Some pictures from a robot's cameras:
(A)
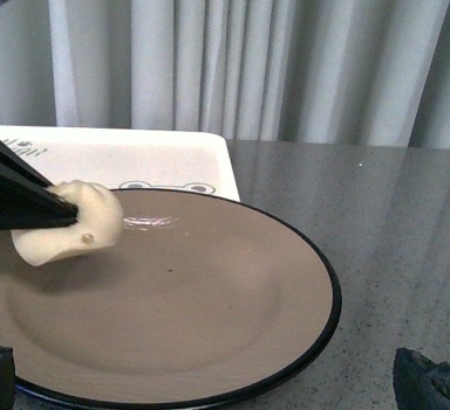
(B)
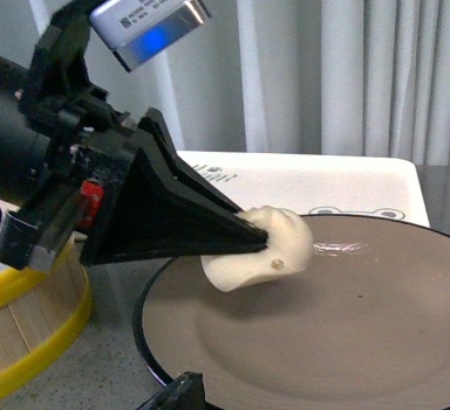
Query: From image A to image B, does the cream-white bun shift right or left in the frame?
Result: Right
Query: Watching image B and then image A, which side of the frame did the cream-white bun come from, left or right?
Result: Right
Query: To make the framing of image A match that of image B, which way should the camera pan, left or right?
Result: Left
